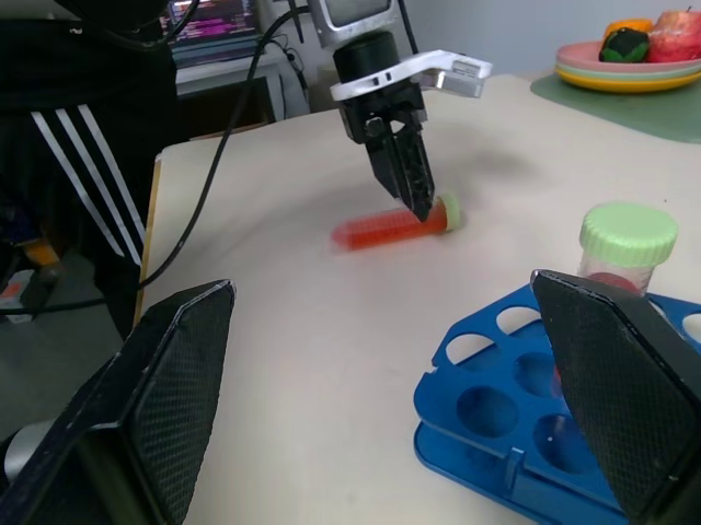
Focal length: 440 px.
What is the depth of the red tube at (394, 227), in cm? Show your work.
Actual size ≈ 10.7 cm
Endpoints: (336, 243), (459, 210)
Size in pixels = √((459 − 336)² + (243 − 210)²) = 127 px
Distance from the camera = focal length × actual size ÷ size in pixels = 440 × 10.7 ÷ 127 = 37.1 cm
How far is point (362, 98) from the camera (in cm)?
30.6
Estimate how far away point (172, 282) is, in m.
0.372
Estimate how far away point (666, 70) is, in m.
0.547
